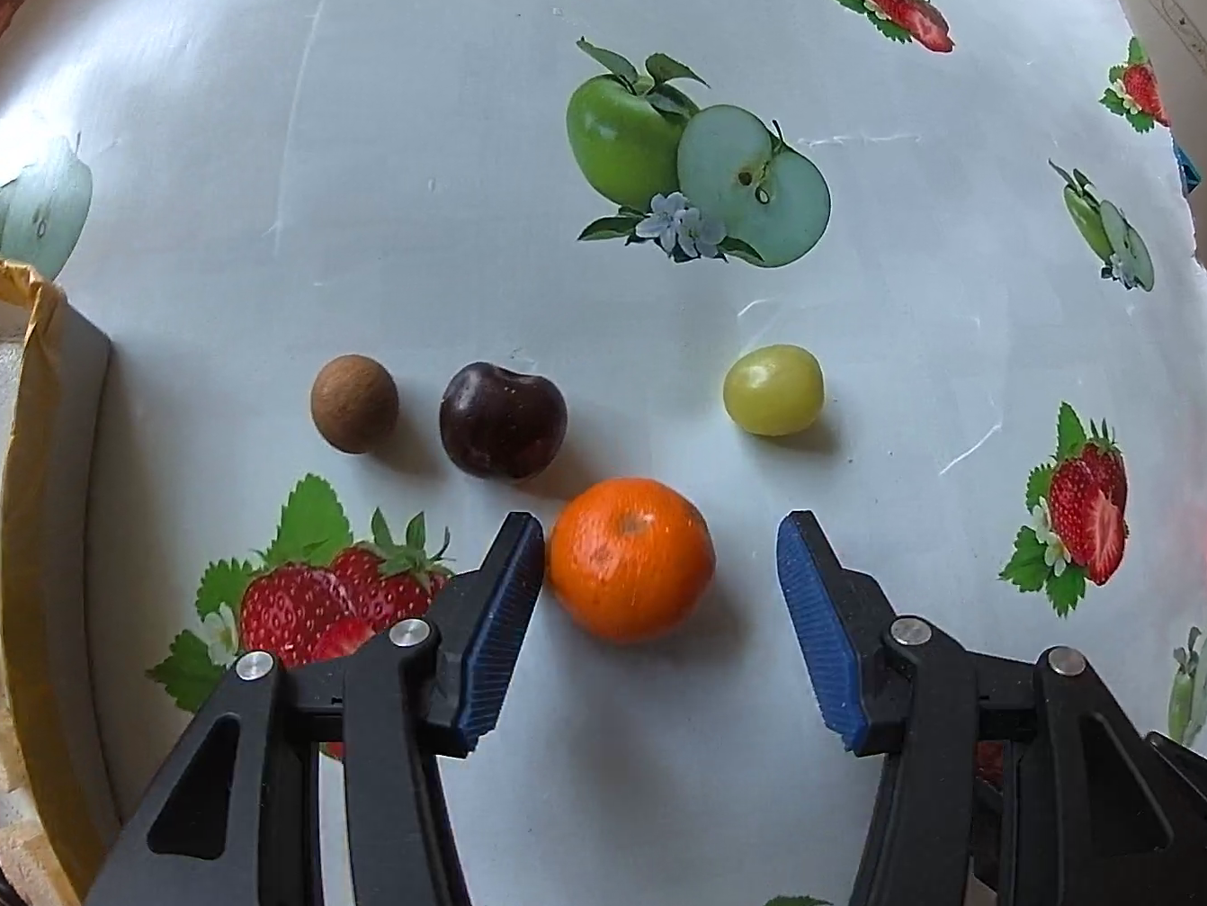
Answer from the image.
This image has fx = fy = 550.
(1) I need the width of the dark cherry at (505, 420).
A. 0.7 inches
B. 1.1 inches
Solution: B. 1.1 inches
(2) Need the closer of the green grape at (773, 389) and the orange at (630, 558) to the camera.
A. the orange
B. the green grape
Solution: A. the orange
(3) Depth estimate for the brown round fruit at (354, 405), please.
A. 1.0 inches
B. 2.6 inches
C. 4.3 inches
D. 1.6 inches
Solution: C. 4.3 inches
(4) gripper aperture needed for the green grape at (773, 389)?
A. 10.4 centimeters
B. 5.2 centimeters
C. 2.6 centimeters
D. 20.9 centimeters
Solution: C. 2.6 centimeters
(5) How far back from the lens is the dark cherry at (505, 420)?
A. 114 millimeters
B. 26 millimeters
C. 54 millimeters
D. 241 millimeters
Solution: A. 114 millimeters
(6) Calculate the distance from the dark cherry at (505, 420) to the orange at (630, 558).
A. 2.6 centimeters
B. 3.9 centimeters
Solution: B. 3.9 centimeters
